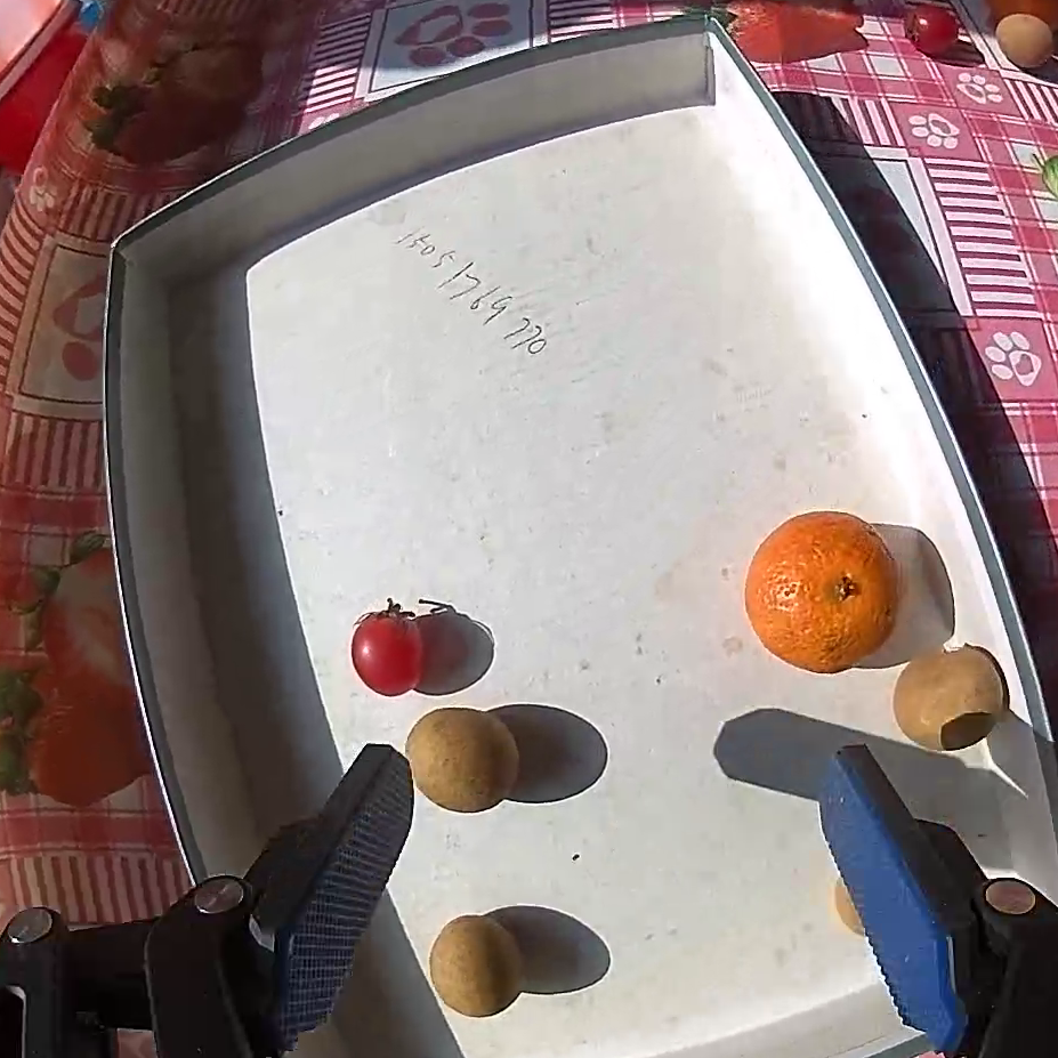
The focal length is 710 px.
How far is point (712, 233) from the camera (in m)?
0.19
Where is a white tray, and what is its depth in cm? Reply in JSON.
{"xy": [332, 437], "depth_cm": 18.8}
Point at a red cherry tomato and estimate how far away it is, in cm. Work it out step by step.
Pixel: (389, 644)
Edge pixels: (368, 613), (409, 688)
Span in pixels = sqrt((409 - 368)**2 + (688 - 613)**2) = 85 px
Physical span ~ 2.1 cm
Distance from the camera = focal length * physical span / span in pixels = 710 * 2.1 / 85 = 17.5 cm
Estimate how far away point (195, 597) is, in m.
0.18
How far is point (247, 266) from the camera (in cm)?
19.9
